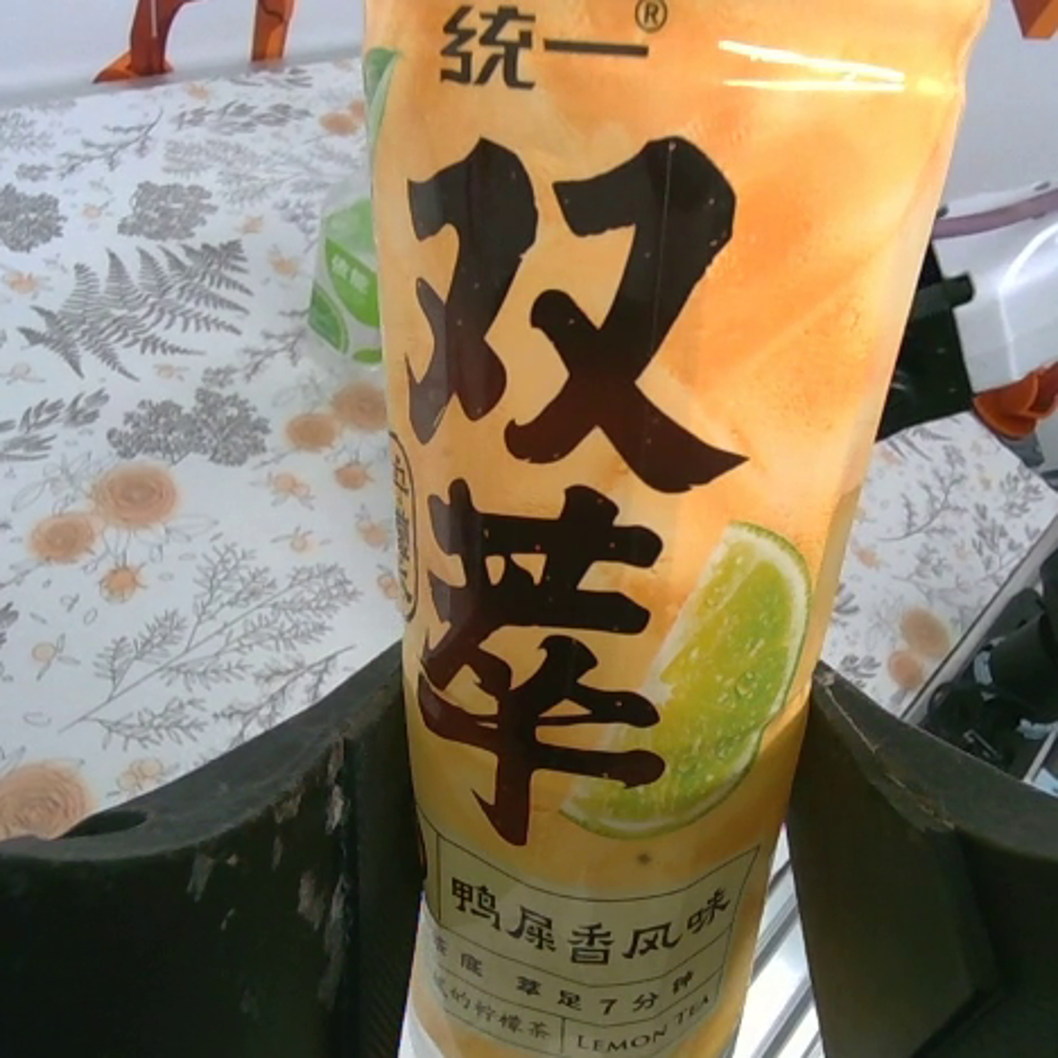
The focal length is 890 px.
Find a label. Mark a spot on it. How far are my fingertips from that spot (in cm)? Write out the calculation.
Where the fingertips would meet: at (604, 656), depth: about 14.9 cm
Label: at (597, 982), depth: about 11.2 cm
Ahead = object depth - fingertip depth = 11.2 - 14.9 = -3.7 cm
Right of the fingertips: about -0.1 cm
Down from the fingertips: about 3.7 cm
Total distance = sqrt(ahead^2 + right^2 + down^2) = sqrt((-3.7)^2 + (-0.1)^2 + 3.7^2) = 5.2 cm
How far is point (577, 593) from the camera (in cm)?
8.8
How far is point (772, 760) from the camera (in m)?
0.105
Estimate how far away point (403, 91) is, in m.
0.075
